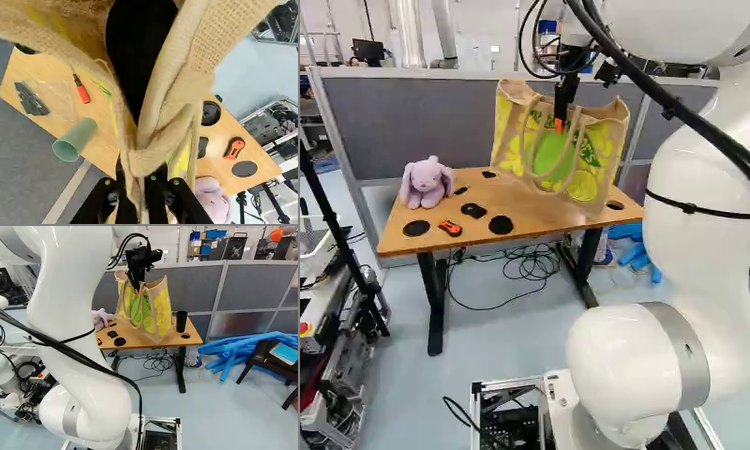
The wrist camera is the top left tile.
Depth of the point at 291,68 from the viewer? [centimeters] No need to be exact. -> That's 107 cm.
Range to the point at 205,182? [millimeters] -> 633 mm or so.
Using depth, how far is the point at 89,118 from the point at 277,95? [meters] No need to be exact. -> Around 1.32 m, point to point.
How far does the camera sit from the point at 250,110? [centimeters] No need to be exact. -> It's about 124 cm away.
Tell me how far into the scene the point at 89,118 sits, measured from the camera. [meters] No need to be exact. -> It's about 0.61 m away.
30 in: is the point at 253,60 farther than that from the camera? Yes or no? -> yes
